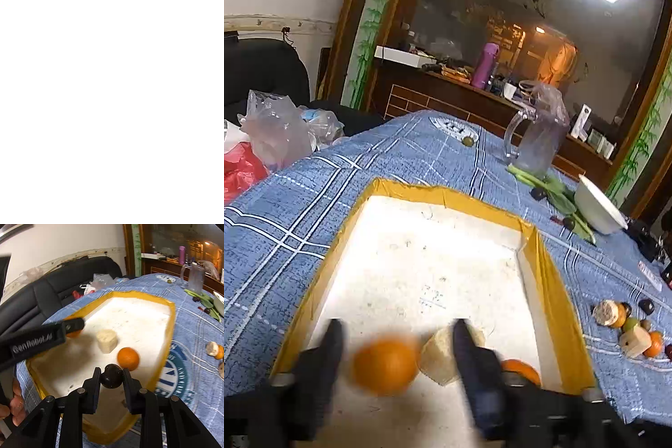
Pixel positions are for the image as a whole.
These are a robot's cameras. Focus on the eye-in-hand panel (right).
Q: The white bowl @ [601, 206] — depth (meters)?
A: about 0.471m
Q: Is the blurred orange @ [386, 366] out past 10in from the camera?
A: no
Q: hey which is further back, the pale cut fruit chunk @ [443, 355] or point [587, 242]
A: point [587, 242]
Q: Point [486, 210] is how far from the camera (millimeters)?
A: about 296mm
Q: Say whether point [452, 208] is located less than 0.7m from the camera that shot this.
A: yes
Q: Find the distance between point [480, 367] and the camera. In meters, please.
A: about 0.087m
